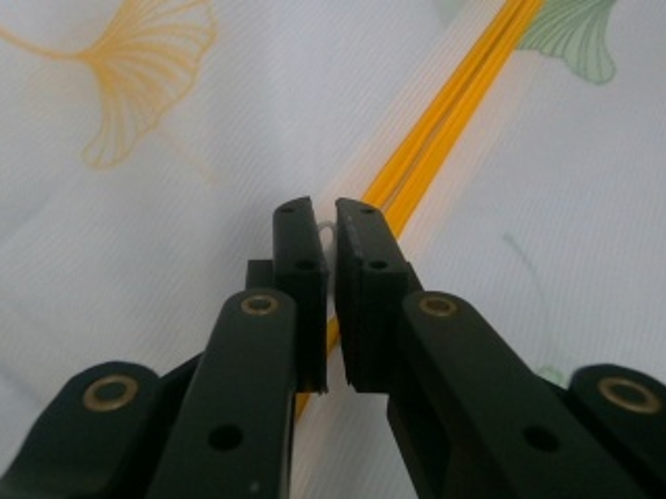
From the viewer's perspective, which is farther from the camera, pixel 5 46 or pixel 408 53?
pixel 408 53

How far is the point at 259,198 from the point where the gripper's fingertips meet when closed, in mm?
18

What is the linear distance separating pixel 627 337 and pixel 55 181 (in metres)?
0.15

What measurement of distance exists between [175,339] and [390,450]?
0.173ft

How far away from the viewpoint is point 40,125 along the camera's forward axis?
106 mm

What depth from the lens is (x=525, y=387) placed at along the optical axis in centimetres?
5.6

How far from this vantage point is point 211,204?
4.38 inches

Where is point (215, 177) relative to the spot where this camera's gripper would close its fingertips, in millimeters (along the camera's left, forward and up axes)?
(25, 6, 14)

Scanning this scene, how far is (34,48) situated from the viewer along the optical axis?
110 millimetres

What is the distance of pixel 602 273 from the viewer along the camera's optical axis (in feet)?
0.43

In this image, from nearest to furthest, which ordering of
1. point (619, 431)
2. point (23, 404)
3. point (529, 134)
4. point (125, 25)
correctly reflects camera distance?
point (619, 431) < point (23, 404) < point (125, 25) < point (529, 134)

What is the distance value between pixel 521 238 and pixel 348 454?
0.07 m

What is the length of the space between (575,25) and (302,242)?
0.13m

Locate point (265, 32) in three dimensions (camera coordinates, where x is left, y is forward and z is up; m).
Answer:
(0.019, 0.127, 0.062)

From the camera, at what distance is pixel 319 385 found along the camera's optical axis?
0.270 feet

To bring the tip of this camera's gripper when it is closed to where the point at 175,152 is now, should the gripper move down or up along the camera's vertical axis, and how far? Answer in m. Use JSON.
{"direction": "up", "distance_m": 0.020}

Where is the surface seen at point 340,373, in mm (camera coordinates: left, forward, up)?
(-1, 100, -27)

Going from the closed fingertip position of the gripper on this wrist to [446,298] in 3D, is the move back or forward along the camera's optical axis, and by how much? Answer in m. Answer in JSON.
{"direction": "back", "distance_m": 0.034}

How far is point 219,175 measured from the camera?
0.373 feet

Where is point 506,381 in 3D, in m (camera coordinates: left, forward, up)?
(-0.021, 0.057, -0.016)

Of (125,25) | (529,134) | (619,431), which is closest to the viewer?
(619,431)

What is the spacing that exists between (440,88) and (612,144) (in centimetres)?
5.7

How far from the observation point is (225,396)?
0.05m

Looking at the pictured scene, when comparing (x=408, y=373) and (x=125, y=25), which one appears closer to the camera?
(x=408, y=373)

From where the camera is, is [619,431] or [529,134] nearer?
[619,431]

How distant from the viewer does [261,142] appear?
119mm

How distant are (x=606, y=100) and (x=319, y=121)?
9.3 centimetres
